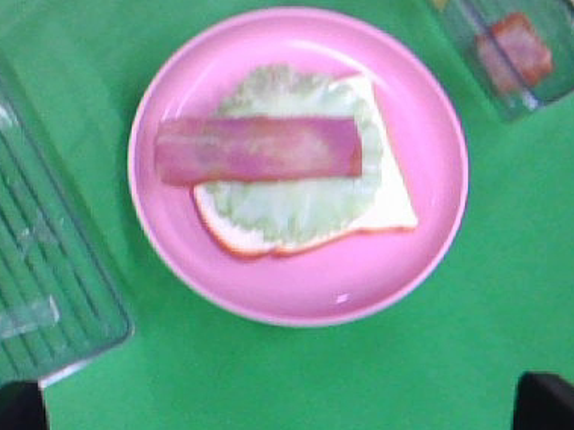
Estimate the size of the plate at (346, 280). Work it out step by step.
True span ~ 21.1 cm
Opposite edges: (129, 167), (467, 167)
Apparent span = 467 - 129 = 338 px
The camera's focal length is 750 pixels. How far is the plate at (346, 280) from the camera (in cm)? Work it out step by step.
Depth = focal length * true span / apparent span = 750 * 21.1 / 338 = 46.8 cm
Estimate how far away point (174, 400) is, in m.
0.454
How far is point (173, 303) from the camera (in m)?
0.466
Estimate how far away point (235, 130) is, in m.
0.462
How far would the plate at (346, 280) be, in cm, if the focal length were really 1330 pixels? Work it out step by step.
Depth = focal length * true span / apparent span = 1330 * 21.1 / 338 = 83.0 cm
